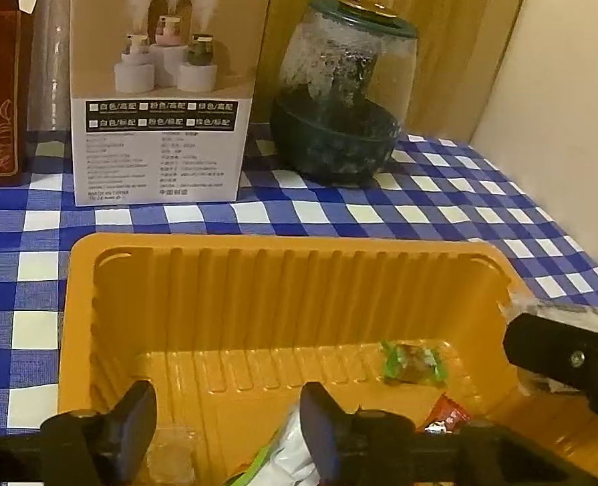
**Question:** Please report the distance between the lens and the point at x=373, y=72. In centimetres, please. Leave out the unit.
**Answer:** 40.7

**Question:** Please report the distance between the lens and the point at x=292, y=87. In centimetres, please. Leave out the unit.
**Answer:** 43.5

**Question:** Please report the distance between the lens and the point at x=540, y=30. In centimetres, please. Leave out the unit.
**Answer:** 55.8

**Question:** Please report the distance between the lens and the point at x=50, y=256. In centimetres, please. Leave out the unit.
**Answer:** 31.0

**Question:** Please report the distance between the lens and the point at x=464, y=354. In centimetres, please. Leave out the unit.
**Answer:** 32.7

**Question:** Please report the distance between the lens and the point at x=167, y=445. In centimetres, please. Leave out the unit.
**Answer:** 22.0

